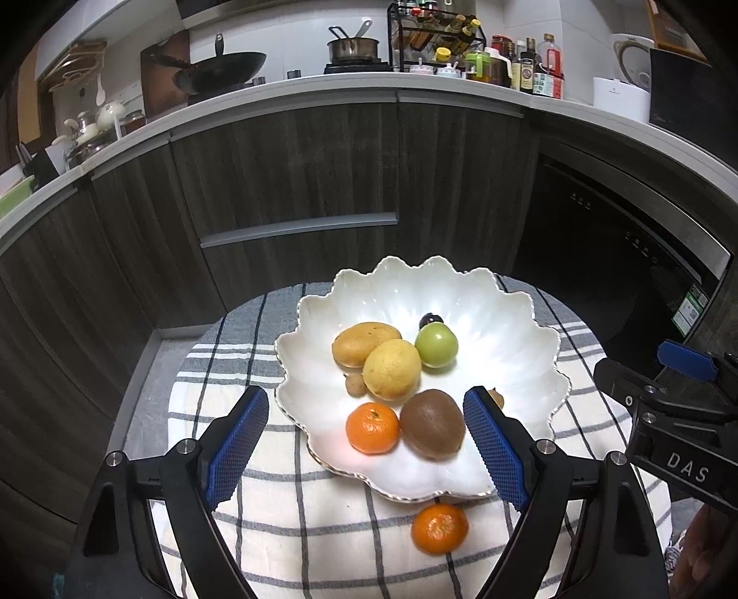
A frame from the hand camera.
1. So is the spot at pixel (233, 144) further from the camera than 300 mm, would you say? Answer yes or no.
yes
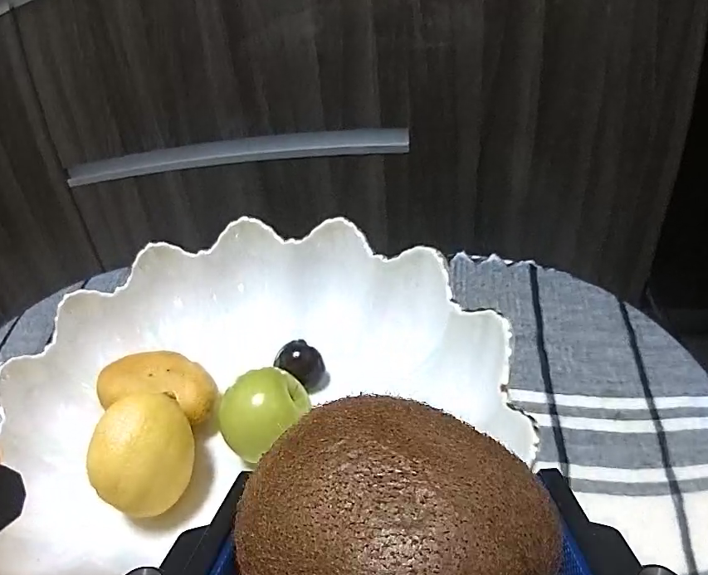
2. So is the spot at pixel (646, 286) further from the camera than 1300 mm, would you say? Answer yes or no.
no
